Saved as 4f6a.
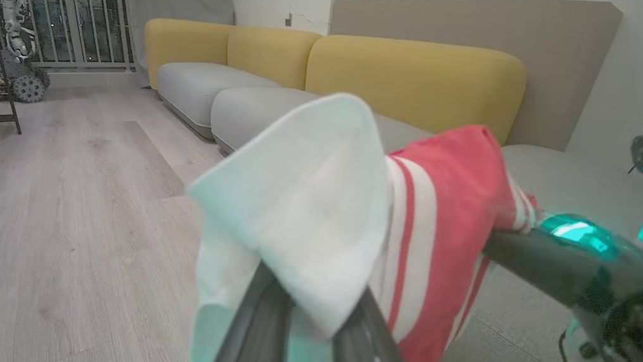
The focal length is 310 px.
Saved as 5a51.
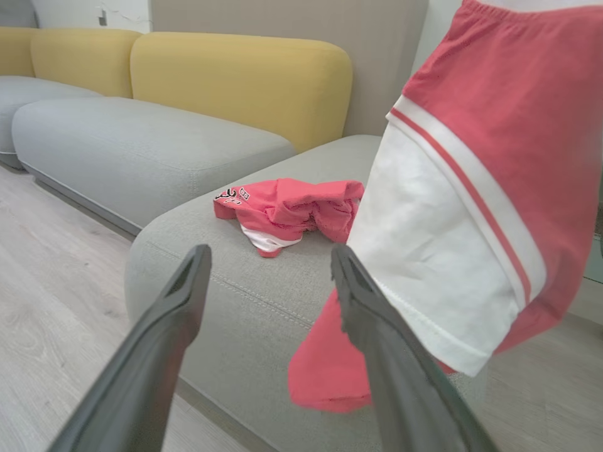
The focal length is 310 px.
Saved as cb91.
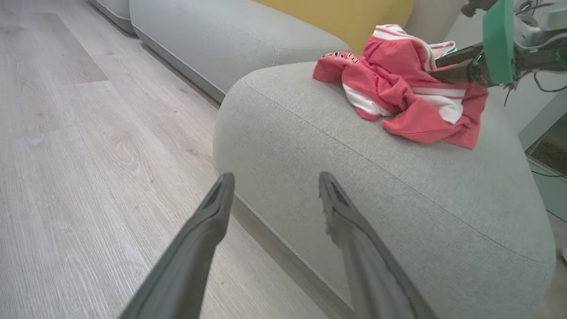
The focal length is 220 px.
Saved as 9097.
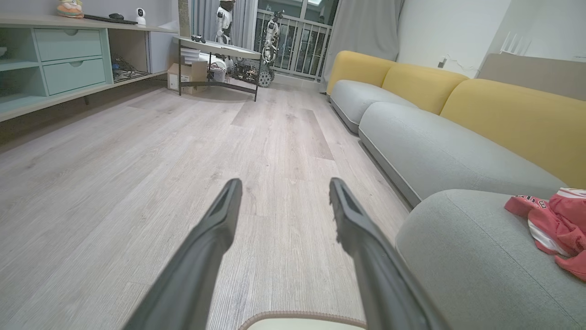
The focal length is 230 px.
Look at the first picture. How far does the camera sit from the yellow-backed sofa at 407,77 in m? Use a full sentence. Along the camera's viewing axis, the yellow-backed sofa at 407,77 is 1.36 m out.
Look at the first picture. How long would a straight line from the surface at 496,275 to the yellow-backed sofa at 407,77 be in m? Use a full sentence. Measured point to point, the surface at 496,275 and the yellow-backed sofa at 407,77 are 1.10 m apart.
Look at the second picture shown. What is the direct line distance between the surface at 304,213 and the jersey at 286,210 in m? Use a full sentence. Between the surface at 304,213 and the jersey at 286,210, the distance is 0.03 m.
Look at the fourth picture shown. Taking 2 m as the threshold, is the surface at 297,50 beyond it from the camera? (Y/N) Y
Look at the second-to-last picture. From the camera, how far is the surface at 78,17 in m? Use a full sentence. Measured from the camera, the surface at 78,17 is 1.39 m away.
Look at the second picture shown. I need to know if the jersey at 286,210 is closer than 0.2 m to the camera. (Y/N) N
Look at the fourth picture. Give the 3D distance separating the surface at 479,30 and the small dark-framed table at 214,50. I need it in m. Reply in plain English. Straight-line distance, the surface at 479,30 to the small dark-framed table at 214,50: 2.27 m.
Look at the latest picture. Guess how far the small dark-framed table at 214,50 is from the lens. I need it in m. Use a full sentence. The camera sees the small dark-framed table at 214,50 at a depth of 1.88 m.
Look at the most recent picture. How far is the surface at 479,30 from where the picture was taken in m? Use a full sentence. The distance between the lens and the surface at 479,30 is 1.85 m.
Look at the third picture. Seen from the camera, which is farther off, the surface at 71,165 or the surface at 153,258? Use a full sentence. Between the surface at 71,165 and the surface at 153,258, the more distant from the lens is the surface at 71,165.
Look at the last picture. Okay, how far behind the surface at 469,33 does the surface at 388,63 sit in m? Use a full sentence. The offset in depth of the surface at 388,63 relative to the surface at 469,33 is 0.72 m.
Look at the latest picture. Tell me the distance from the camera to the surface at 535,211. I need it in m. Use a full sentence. Looking through the camera, the surface at 535,211 is about 0.42 m away.
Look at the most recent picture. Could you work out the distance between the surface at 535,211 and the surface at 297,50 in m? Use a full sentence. The distance from the surface at 535,211 to the surface at 297,50 is 3.66 m.
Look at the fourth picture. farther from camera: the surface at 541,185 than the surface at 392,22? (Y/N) N
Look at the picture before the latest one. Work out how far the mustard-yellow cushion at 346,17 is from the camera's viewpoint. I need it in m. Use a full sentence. The mustard-yellow cushion at 346,17 appears at a camera distance of 0.99 m.
